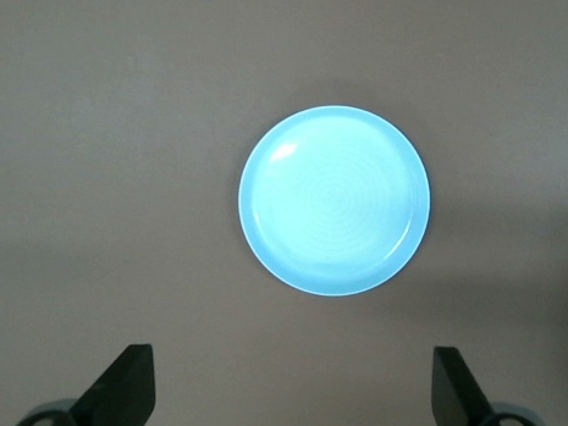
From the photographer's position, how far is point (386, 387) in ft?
1.609

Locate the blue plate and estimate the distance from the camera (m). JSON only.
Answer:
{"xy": [332, 199], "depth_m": 0.470}

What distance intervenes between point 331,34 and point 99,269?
0.336 meters

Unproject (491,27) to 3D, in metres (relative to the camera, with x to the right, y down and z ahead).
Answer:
(0.204, -0.183, 0.442)

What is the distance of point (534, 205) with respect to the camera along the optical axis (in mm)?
456

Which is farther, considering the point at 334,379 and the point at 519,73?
the point at 334,379

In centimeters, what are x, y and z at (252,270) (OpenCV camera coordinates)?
(-3.1, 5.8, 49.1)

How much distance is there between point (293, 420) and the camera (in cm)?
50.3

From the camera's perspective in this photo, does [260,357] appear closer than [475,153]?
No

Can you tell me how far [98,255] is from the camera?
0.505 metres

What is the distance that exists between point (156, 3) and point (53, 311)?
0.334 m

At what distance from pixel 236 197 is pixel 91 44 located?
21.1 cm

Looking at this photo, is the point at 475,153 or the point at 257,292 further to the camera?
the point at 257,292

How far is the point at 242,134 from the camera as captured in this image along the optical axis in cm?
47.7

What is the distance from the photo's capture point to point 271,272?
1.543 ft

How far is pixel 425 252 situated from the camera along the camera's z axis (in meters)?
0.472

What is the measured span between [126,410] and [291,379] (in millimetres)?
385

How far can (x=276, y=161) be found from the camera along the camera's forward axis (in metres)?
0.470
